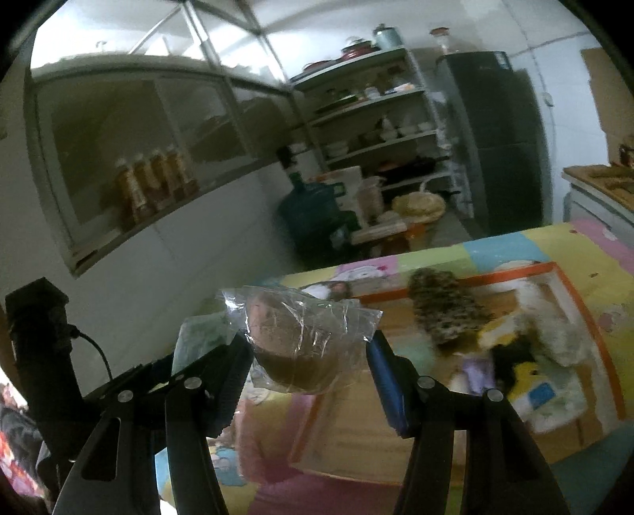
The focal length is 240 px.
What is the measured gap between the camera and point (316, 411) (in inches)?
8.03

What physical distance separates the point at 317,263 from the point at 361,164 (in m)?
1.25

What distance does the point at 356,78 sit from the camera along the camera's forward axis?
1.61 meters

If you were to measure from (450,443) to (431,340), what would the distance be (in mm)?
207

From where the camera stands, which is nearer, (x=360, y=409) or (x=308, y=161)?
(x=360, y=409)

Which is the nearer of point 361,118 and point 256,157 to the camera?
point 256,157

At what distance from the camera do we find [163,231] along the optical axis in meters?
0.55

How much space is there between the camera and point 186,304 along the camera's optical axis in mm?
573

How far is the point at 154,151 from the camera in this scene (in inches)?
20.69

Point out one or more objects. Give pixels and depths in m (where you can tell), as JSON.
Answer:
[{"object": "orange-rimmed cardboard box", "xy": [515, 273], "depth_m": 0.225}, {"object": "green pack", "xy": [197, 340], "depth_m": 0.166}, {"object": "white plush", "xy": [555, 317]}]

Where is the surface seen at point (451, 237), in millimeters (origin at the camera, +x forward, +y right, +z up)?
(927, 606, 145)

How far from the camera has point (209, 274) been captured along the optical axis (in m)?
0.67

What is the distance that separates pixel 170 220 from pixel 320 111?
5.299 feet

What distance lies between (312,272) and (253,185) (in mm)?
613

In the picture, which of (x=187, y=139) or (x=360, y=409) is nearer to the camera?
(x=360, y=409)

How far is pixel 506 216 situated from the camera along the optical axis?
1.43 m

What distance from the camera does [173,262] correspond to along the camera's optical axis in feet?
1.85

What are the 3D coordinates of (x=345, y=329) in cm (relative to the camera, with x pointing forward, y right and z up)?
(10.5, 1.5, -2.6)
